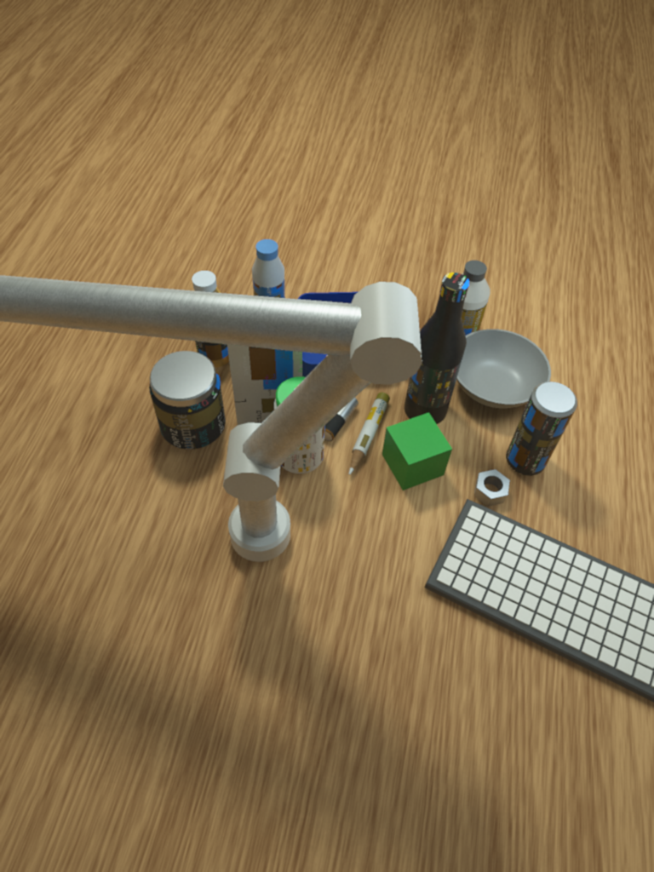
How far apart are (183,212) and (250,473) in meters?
0.694

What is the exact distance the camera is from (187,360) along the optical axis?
33.87 inches

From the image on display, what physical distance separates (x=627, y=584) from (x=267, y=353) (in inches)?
19.45

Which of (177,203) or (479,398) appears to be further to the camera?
(177,203)

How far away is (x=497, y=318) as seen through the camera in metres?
1.068

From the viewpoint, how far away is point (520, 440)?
2.815ft

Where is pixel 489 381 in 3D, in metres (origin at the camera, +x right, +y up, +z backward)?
(0.231, 0.077, -0.988)

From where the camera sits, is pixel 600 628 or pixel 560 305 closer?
pixel 600 628

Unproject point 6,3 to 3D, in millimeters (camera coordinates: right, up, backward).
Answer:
(-750, 1011, -1623)

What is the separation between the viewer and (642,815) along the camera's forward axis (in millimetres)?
676

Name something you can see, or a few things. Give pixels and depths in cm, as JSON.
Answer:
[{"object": "can", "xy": [541, 427], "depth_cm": 81.7}, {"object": "cube", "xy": [415, 450], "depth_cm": 84.6}]

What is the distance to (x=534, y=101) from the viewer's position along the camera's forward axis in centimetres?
144.2

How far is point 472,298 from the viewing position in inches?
37.59

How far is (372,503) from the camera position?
870 mm

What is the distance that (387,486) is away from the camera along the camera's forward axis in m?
0.886

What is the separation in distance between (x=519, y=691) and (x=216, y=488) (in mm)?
424

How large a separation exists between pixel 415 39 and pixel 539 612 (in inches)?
53.82

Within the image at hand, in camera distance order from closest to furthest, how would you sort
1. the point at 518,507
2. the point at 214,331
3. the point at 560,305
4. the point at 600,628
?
the point at 214,331
the point at 600,628
the point at 518,507
the point at 560,305
